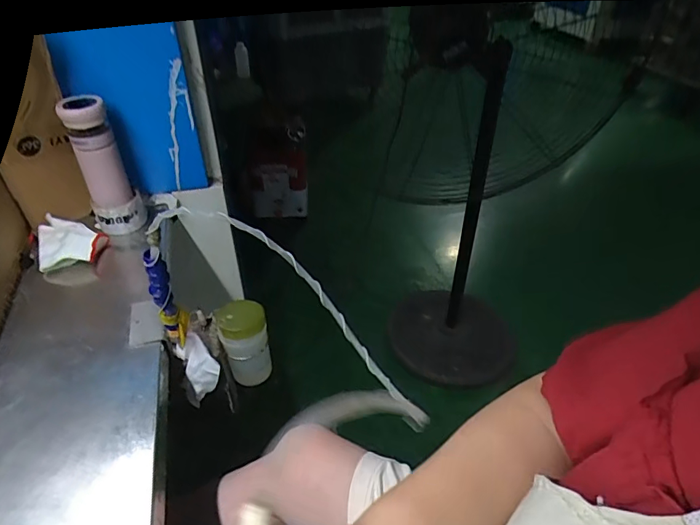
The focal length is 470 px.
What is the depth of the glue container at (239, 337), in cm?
77.0
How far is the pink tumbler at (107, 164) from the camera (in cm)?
81.6
